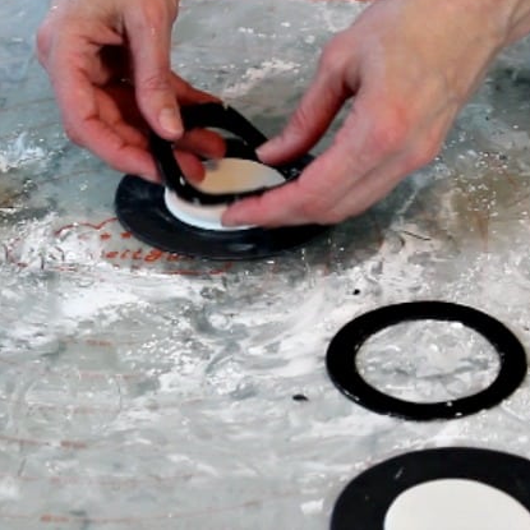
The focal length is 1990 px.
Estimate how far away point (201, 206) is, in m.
1.012
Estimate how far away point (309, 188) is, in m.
0.947
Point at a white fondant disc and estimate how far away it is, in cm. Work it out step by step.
Location: (220, 185)
Edges: (175, 216), (268, 166)
Size in pixels = √((268 − 175)² + (216 − 166)²) = 106 px
Actual size ≈ 5.5 cm
Depth = focal length × actual size / size in pixels = 1990 × 5.5 / 106 = 103.3 cm
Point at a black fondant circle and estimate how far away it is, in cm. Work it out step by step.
Location: (190, 239)
Edges: (114, 206), (316, 236)
Size in pixels = √((316 − 114)² + (236 − 206)²) = 204 px
Actual size ≈ 10.5 cm
Depth = focal length × actual size / size in pixels = 1990 × 10.5 / 204 = 102.4 cm
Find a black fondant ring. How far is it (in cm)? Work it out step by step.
Location: (416, 312)
Edges: (327, 358), (524, 360)
Size in pixels = √((524 − 327)² + (360 − 358)²) = 197 px
Actual size ≈ 9.3 cm
Depth = focal length × actual size / size in pixels = 1990 × 9.3 / 197 = 93.9 cm
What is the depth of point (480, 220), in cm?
103.8
